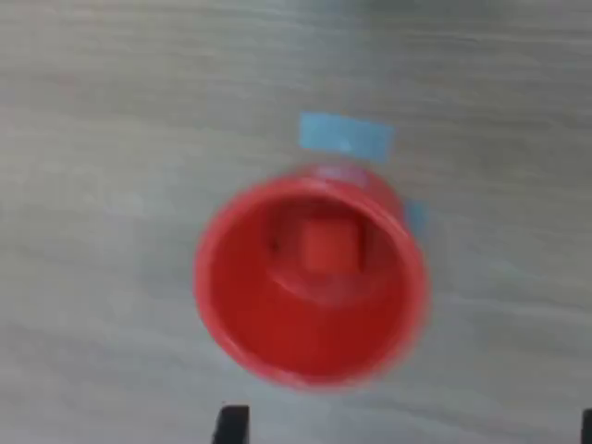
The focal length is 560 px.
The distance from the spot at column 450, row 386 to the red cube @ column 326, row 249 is 10.6cm.
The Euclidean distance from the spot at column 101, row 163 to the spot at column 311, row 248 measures 12.4cm.
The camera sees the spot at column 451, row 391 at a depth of 31.2cm.
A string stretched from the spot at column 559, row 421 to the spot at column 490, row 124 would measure 16.5cm.
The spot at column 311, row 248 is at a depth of 28.6cm.
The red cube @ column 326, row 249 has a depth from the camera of 28.5cm.
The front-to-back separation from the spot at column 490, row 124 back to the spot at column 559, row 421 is 4.4cm.
